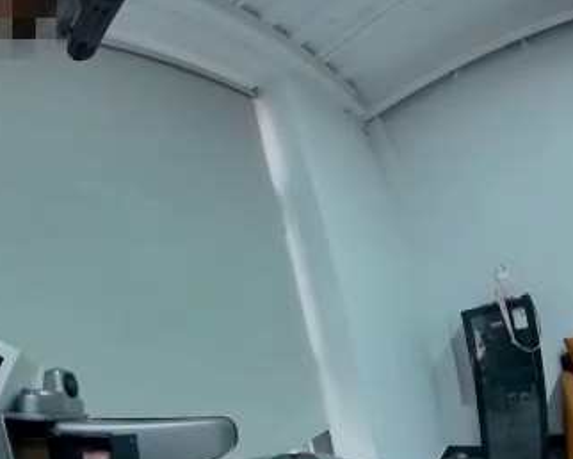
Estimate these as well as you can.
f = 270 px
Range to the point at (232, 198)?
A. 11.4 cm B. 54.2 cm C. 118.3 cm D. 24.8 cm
C. 118.3 cm

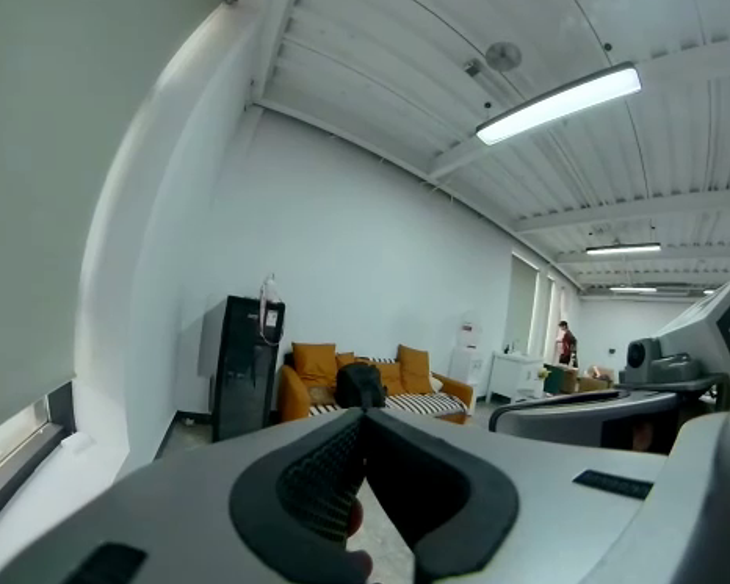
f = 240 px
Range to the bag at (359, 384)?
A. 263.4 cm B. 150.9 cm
B. 150.9 cm

